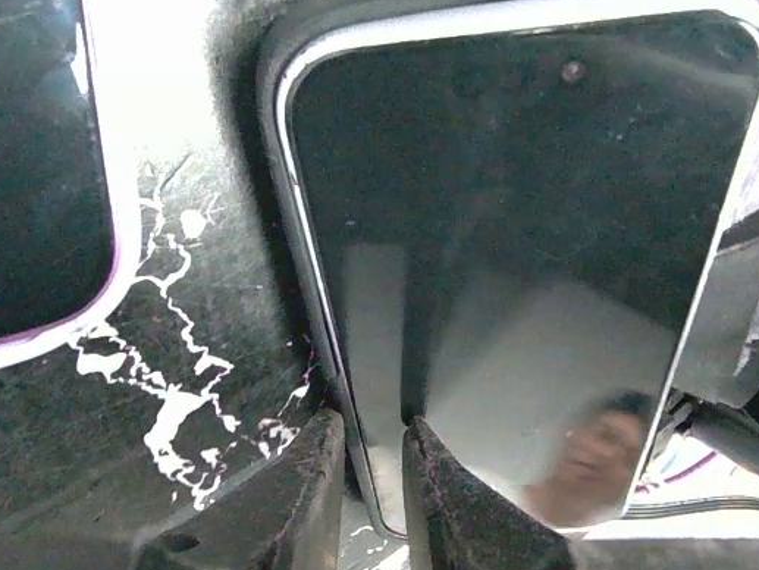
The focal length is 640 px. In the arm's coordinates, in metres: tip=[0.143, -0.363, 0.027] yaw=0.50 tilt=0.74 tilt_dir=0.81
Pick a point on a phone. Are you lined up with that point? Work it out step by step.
Phone: pixel (507, 134)
Going straight down, the gripper lands at: (370, 425)
Gap right in the image ≈ 0.011 m
Gap up in the image ≈ 0.072 m
Image right, in the arm's axes = (cos(yaw), sin(yaw)) = (cos(0.50), sin(0.50)) = (0.878, 0.479)
Image up, in the arm's axes = (-sin(yaw), cos(yaw)) = (-0.479, 0.878)
Move = gap right × image right + gap up × image up = 0.011 × (0.878, 0.479) + 0.072 × (-0.479, 0.878) = (-0.025, 0.068) m
Target = tip + move = (0.143, -0.363) + (-0.025, 0.068) = (0.118, -0.295) m
Distance to move = √((-0.025)² + 0.068²) = 0.072 m
Lined up (within 0.02 m)? 0.072 ≥ 0.02, so no
